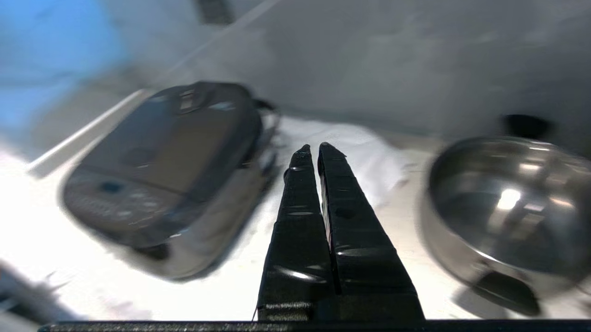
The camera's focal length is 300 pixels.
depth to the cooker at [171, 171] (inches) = 17.0
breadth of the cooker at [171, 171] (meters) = 0.286
